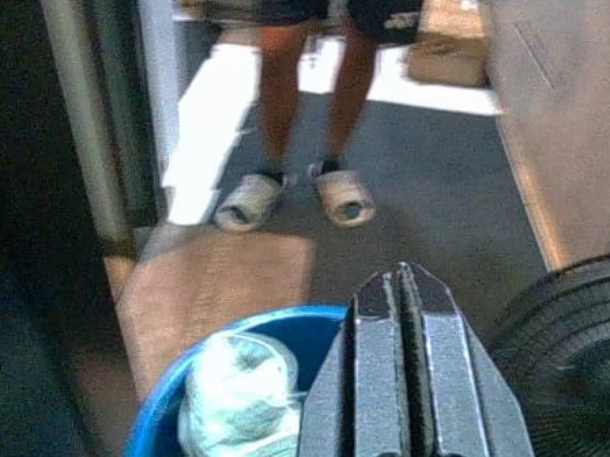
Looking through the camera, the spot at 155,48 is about 113.2 cm away.
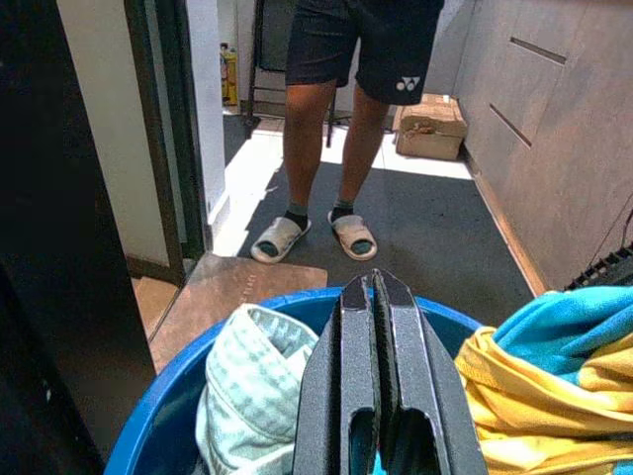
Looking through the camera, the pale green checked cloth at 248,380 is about 24.2 cm away.
